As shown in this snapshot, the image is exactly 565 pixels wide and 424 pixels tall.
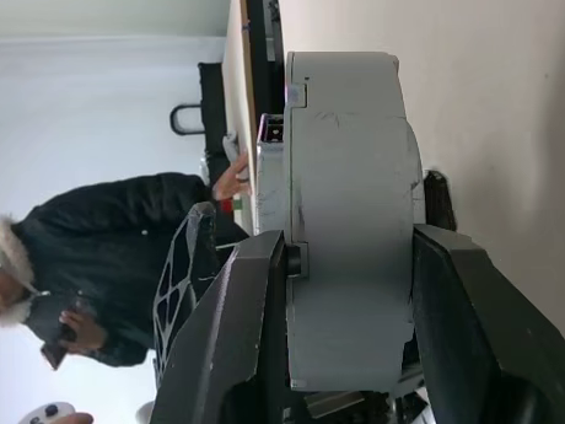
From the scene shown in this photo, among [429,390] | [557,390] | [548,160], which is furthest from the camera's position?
[548,160]

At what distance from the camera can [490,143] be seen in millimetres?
188

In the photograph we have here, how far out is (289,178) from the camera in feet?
0.31

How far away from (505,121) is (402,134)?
0.326ft

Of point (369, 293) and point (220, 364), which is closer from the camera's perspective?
point (220, 364)

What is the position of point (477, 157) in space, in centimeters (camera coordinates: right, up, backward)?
(8.0, 2.2, -19.8)

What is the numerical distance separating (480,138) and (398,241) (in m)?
0.12

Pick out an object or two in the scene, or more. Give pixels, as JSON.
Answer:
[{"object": "dark jacket", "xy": [112, 252]}]

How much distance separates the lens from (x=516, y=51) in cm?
16.7

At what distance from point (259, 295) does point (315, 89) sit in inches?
2.16

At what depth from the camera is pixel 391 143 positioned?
9.8 cm

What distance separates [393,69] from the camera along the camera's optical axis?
11.3 cm

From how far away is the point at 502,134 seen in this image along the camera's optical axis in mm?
180

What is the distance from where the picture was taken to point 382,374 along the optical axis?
0.345 feet

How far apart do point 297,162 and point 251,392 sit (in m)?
0.05

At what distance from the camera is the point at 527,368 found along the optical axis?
0.06 metres

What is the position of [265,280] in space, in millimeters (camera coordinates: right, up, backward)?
(-3, -10, -75)

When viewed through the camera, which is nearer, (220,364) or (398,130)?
(220,364)
